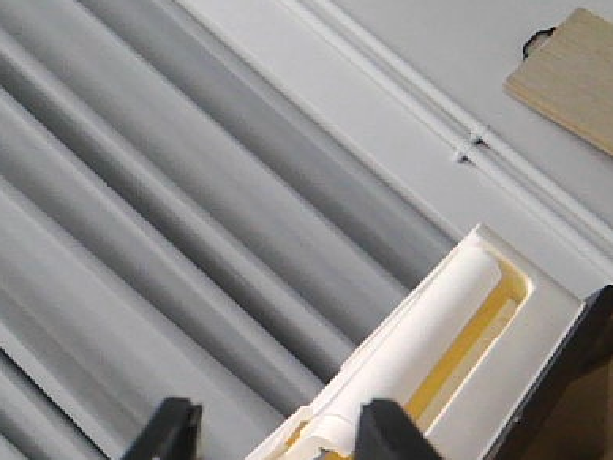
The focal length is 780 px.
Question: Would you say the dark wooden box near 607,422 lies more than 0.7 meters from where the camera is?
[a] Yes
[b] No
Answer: b

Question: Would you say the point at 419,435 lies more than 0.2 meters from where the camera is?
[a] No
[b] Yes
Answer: a

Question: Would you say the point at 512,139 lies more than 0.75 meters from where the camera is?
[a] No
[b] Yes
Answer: b

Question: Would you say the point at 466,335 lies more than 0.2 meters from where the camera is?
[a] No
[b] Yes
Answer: b

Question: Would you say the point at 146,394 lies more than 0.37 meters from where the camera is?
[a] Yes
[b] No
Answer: a

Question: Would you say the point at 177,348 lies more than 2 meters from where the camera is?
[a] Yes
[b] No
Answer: b

